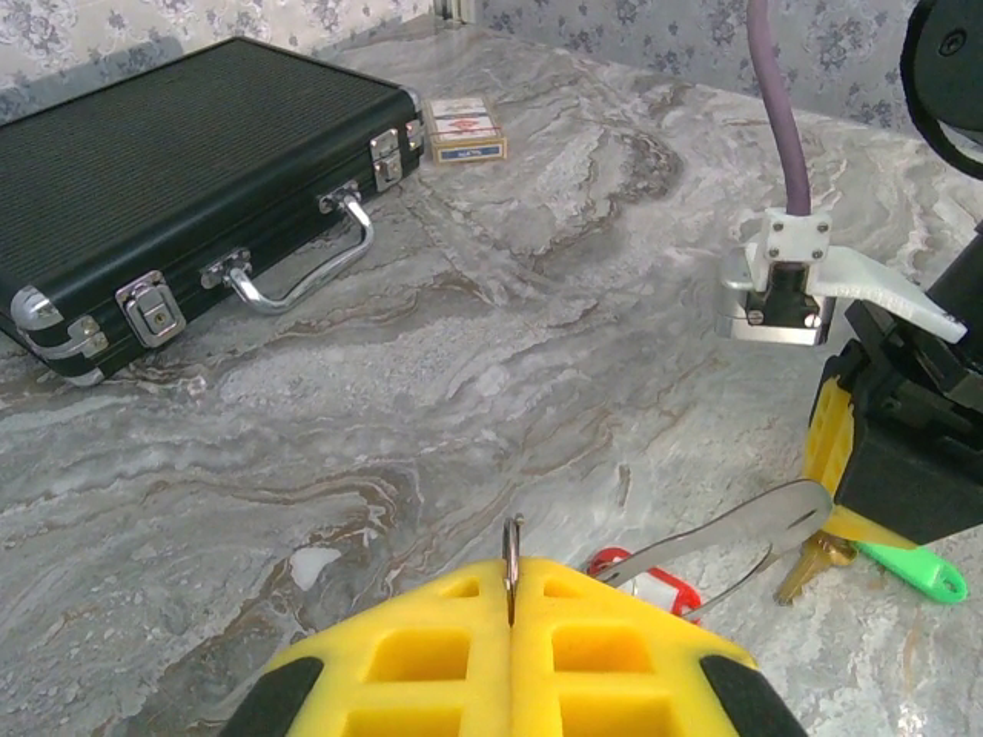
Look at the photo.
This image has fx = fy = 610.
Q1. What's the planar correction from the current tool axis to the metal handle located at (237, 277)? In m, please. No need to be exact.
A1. The sideways and vertical offset from the gripper's axis to the metal handle located at (237, 277) is 0.16 m left and 0.03 m down.

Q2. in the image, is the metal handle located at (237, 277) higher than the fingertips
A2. Yes.

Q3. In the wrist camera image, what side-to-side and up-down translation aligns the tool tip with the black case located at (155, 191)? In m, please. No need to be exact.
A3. The planar move that aligns the end effector with the black case located at (155, 191) is 0.20 m left and 0.02 m up.

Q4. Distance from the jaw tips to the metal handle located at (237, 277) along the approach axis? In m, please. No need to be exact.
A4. To be level with the metal handle located at (237, 277), the gripper must still advance 0.27 m.

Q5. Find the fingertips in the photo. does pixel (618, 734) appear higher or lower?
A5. Pixel (618, 734) is lower in the photo.

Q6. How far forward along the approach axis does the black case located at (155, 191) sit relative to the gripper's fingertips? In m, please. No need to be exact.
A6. To be level with the black case located at (155, 191), the gripper must still advance 0.28 m.

